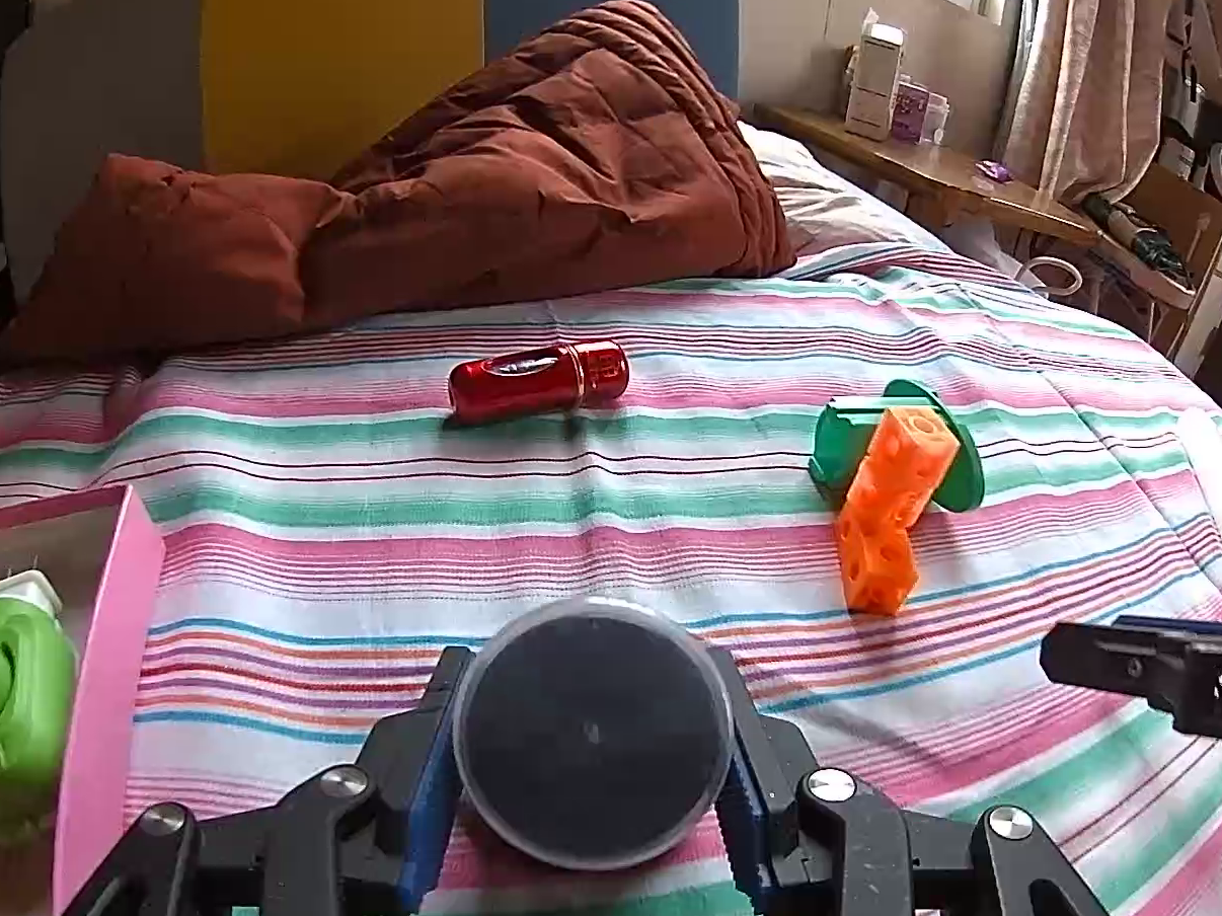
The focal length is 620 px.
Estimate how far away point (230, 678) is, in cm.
14.7
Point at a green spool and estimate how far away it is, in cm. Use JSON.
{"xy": [837, 441], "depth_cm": 22.1}
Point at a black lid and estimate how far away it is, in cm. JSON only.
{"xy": [595, 731], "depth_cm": 8.9}
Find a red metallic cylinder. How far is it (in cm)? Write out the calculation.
Position in the image: (539, 379)
Endpoints: (448, 394), (628, 367)
Span in pixels = sqrt((628 - 448)**2 + (394 - 367)**2) = 182 px
Physical span ~ 7.3 cm
Distance = focal length * physical span / span in pixels = 620 * 7.3 / 182 = 24.9 cm
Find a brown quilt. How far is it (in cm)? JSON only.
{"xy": [488, 186], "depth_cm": 28.4}
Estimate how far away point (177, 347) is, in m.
0.262
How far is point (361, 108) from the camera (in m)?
0.642
